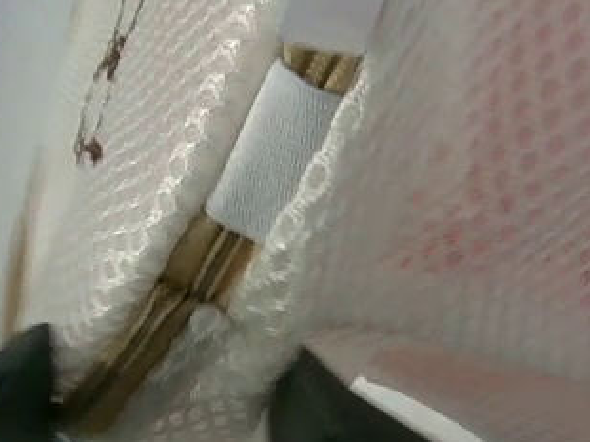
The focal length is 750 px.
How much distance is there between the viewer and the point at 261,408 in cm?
13.5

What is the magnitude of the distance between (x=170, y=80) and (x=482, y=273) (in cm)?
6.7

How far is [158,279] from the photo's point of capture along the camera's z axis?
0.13m

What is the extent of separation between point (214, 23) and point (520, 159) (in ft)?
0.19

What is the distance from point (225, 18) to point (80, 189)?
0.06 meters

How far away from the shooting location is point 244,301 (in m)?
0.13

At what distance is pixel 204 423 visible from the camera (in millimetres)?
135

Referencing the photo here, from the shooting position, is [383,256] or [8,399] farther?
[383,256]

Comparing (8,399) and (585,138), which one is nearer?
(8,399)

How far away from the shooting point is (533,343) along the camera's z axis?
0.491ft

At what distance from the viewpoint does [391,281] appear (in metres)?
0.14

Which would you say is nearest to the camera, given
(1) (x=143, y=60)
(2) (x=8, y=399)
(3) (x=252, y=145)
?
(2) (x=8, y=399)

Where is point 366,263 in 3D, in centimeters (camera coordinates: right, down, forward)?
(1.2, 0.7, 13.2)

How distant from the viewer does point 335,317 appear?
0.439 feet

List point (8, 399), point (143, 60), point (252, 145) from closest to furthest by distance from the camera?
point (8, 399)
point (252, 145)
point (143, 60)

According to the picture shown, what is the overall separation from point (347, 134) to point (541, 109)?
37 millimetres

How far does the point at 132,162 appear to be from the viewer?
0.465 feet

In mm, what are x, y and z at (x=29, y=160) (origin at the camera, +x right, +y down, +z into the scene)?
(-234, -53, 638)

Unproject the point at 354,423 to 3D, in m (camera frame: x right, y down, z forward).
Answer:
(0.007, 0.025, 0.095)

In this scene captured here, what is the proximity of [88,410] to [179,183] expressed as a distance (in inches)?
1.81

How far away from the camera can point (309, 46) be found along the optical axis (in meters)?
0.12

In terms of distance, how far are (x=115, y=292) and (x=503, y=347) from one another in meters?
0.07
